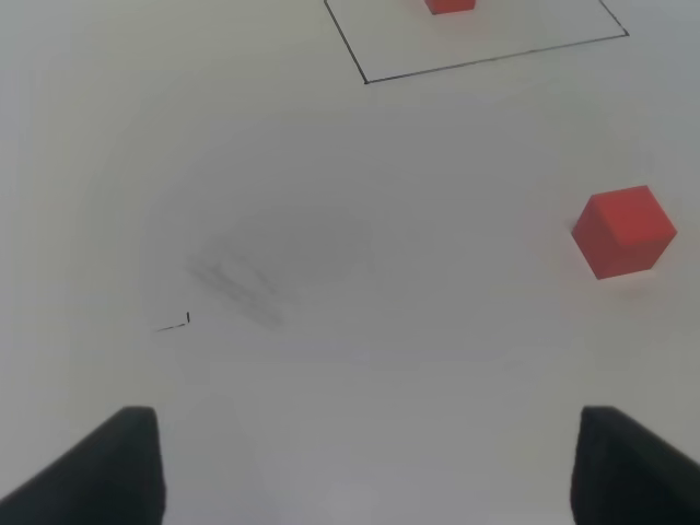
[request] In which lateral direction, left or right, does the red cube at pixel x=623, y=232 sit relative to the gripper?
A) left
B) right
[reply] B
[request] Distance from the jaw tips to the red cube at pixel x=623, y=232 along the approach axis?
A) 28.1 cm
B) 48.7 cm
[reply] A
